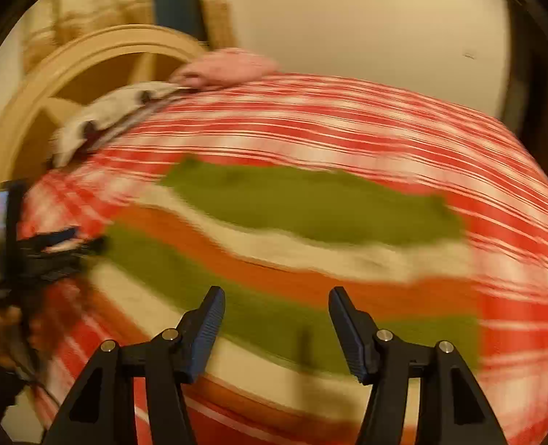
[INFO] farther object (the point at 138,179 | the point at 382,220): The point at 138,179.
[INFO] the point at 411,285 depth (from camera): 6.1 in.
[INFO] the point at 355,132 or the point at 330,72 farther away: The point at 330,72.
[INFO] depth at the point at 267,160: 13.8 in.
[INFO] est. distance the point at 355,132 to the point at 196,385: 18.9 in.
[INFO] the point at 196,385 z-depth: 5.0 in.
